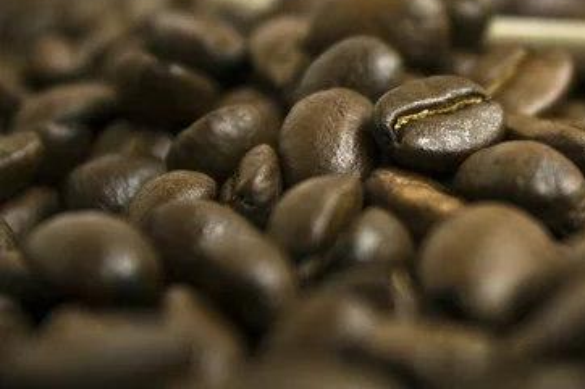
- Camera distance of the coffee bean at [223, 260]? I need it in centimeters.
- 10.1 cm
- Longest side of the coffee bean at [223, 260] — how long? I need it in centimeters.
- 1.0 cm
